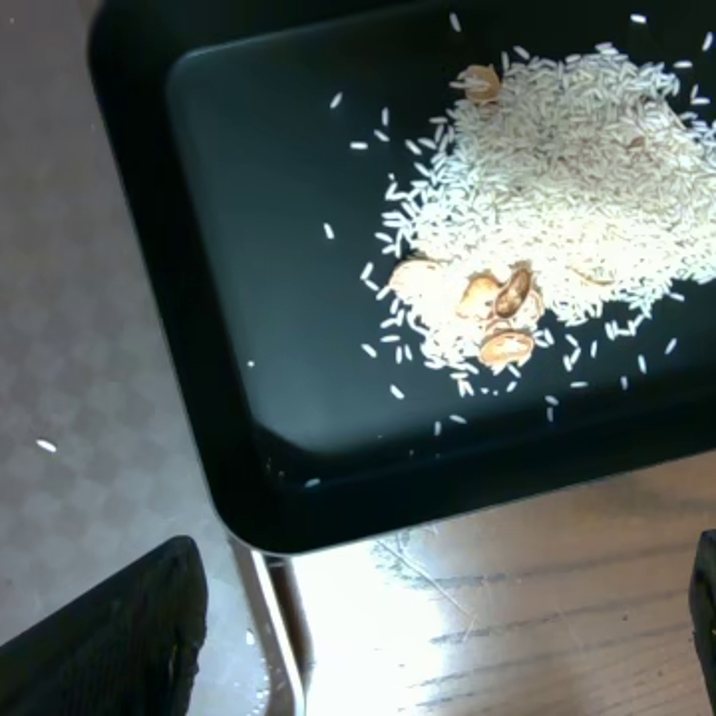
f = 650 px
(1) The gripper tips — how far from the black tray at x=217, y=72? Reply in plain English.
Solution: Approximately 208 millimeters.
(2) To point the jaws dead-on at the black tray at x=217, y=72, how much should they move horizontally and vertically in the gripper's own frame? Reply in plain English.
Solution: Shift 79 millimeters left and 68 millimeters up.
